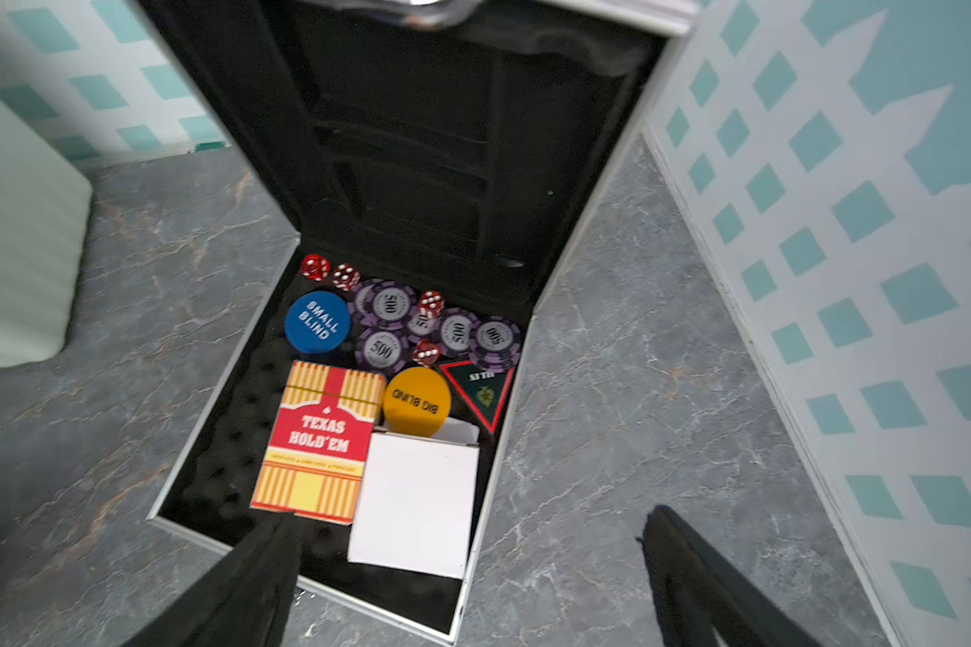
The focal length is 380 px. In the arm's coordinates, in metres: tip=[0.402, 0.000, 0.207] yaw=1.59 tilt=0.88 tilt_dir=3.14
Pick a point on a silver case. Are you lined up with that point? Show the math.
Silver case: at (373, 609)
Spot straight below the gripper: (460, 521)
Error right in the image ≈ -0.052 m
Error up in the image ≈ -0.046 m
Image right, in the arm's axes = (cos(yaw), sin(yaw)) = (cos(1.59), sin(1.59)) = (-0.019, 1.000)
Image up, in the arm's axes = (-sin(yaw), cos(yaw)) = (-1.000, -0.019)
Move = error right * image right + error up * image up = -0.052 * (-0.019, 1.000) + (-0.046) * (-1.000, -0.019) = (0.047, -0.051) m
Goal = tip + move = (0.402, 0.000) + (0.047, -0.051) = (0.449, -0.051) m
Length of the move = sqrt(0.047^2 + (-0.051)^2) = 0.069 m
Lined up (within 0.02 m)? 0.069 >= 0.02, so no
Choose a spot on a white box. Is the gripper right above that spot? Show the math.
White box: at (417, 503)
Spot straight below the gripper: (460, 521)
Error right in the image ≈ -0.028 m
Error up in the image ≈ 0.010 m
Image right, in the arm's axes = (cos(yaw), sin(yaw)) = (cos(1.59), sin(1.59)) = (-0.019, 1.000)
Image up, in the arm's axes = (-sin(yaw), cos(yaw)) = (-1.000, -0.019)
Move = error right * image right + error up * image up = -0.028 * (-0.019, 1.000) + 0.010 * (-1.000, -0.019) = (-0.009, -0.028) m
Goal = tip + move = (0.402, 0.000) + (-0.009, -0.028) = (0.393, -0.028) m
Length of the move = sqrt((-0.009)^2 + (-0.028)^2) = 0.029 m
Lined up (within 0.02 m)? 0.029 >= 0.02, so no
